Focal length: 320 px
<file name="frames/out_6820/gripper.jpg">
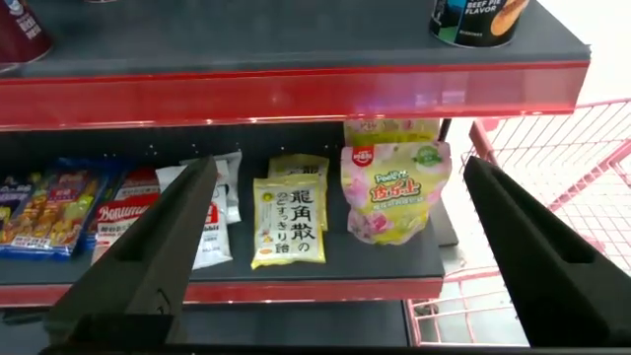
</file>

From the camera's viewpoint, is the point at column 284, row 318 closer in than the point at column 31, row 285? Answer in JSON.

{"answer": false}

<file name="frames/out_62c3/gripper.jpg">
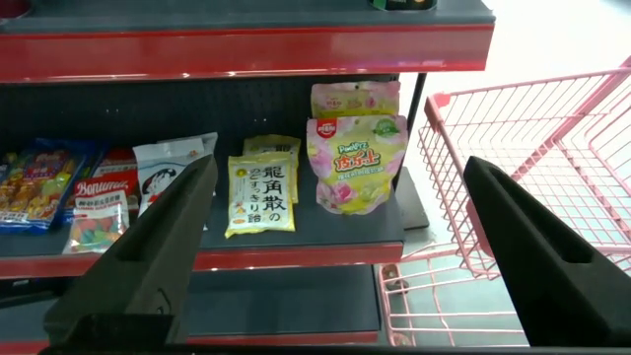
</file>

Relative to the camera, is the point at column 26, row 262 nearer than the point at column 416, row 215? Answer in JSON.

{"answer": true}

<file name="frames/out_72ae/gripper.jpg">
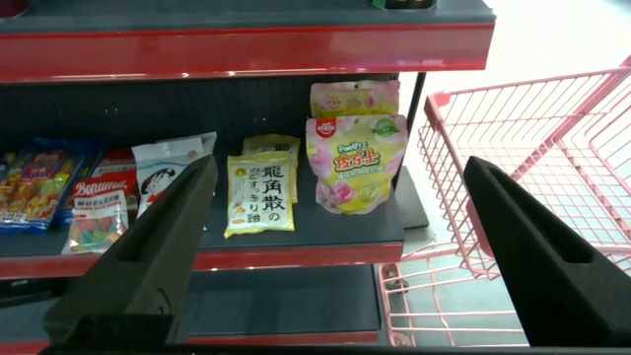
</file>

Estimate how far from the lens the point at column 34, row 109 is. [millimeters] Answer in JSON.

{"answer_mm": 698}

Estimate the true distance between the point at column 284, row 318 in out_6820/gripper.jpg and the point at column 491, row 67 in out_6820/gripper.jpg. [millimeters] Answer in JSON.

{"answer_mm": 840}

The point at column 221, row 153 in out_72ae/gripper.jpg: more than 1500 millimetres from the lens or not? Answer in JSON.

{"answer": false}

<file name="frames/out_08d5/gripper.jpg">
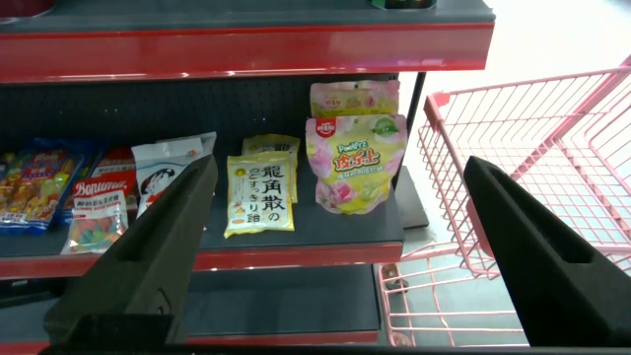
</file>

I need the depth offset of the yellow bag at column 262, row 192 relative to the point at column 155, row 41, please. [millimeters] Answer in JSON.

{"answer_mm": 377}

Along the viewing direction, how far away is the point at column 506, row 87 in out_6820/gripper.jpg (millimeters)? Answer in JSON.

{"answer_mm": 232}

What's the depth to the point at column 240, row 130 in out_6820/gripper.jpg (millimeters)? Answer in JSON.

{"answer_mm": 683}

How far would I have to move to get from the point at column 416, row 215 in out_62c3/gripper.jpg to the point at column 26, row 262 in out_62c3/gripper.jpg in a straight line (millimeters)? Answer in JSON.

{"answer_mm": 1138}

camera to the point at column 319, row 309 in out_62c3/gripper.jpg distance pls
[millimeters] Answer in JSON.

{"answer_mm": 917}

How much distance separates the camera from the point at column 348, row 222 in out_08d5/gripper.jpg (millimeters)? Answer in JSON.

{"answer_mm": 633}

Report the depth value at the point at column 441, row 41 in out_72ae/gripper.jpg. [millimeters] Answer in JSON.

{"answer_mm": 275}

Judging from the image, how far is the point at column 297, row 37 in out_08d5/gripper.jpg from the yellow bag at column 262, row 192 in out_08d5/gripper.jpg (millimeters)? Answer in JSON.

{"answer_mm": 411}

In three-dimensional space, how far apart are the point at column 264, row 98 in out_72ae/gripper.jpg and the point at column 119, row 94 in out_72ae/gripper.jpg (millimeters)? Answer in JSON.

{"answer_mm": 306}

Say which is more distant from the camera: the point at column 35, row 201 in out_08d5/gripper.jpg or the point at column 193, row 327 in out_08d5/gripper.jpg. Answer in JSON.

{"answer": "point at column 193, row 327 in out_08d5/gripper.jpg"}

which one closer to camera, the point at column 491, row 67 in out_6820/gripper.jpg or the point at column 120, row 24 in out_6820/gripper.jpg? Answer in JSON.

{"answer": "point at column 491, row 67 in out_6820/gripper.jpg"}

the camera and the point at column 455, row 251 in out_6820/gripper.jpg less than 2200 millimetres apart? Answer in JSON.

{"answer": true}

